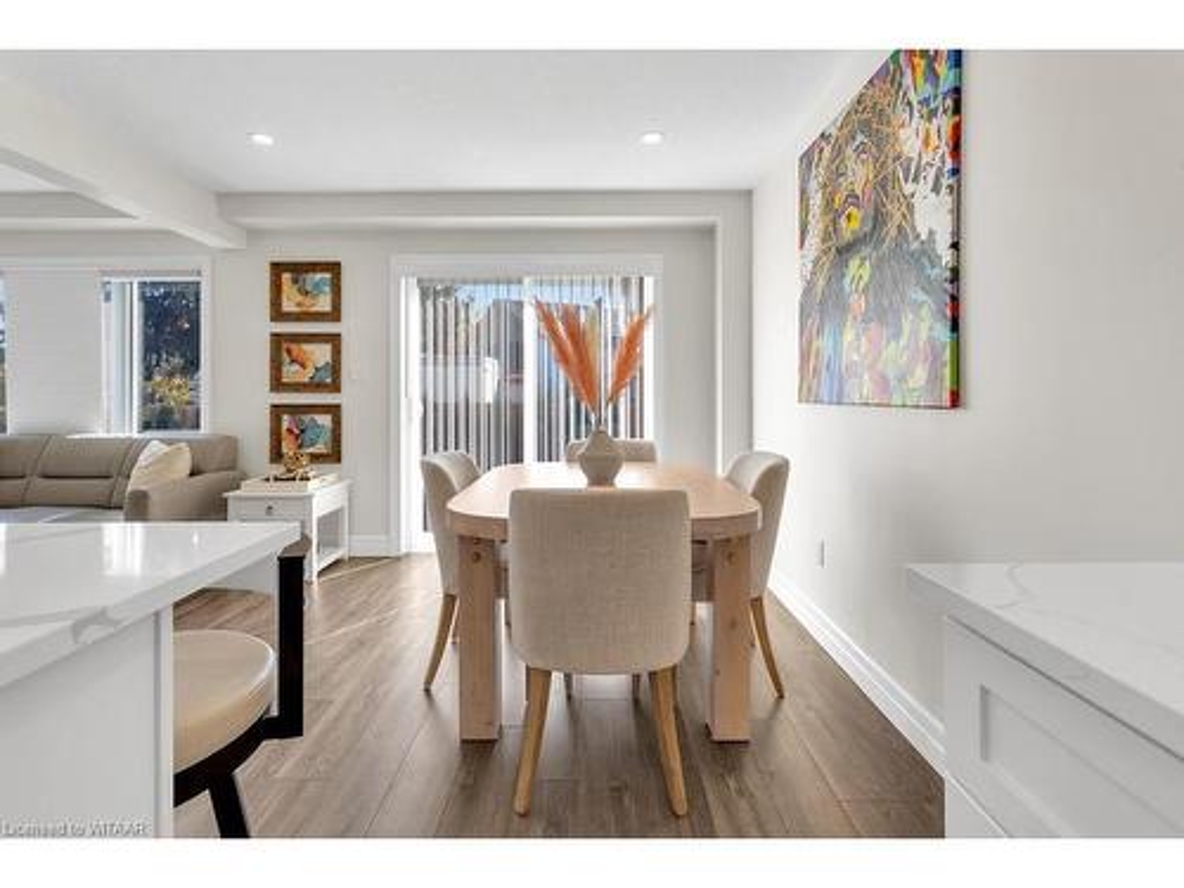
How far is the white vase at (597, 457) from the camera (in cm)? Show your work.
Edge pixels: (600, 427), (600, 487)
Real span ≈ 21.9 cm
Span in the image = 487 - 427 = 60 px
Focal length ≈ 700 px
Depth = focal length · real span / span in the image = 700 · 21.9 / 60 = 255.5 cm
